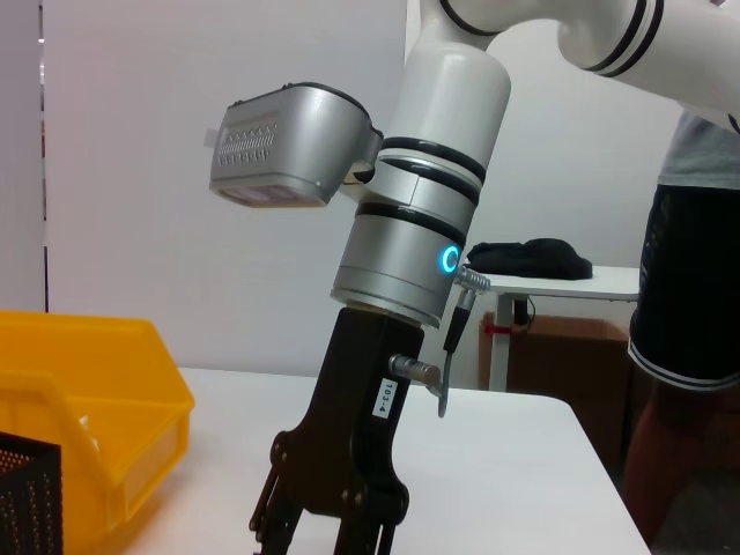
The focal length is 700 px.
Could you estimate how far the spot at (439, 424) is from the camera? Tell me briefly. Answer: About 68 centimetres from the camera.
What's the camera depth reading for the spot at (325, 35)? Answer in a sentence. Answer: I'd estimate 76 centimetres.
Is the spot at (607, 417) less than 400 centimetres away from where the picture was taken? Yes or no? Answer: Yes.
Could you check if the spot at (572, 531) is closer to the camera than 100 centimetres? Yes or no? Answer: Yes.
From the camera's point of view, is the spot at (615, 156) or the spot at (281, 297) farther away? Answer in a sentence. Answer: That's the spot at (615, 156).
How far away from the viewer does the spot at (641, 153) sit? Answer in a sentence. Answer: The spot at (641, 153) sits about 263 centimetres away.
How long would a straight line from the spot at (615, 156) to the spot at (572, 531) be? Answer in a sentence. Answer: The distance is about 237 centimetres.
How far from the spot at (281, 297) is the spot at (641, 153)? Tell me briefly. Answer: Around 219 centimetres, point to point.
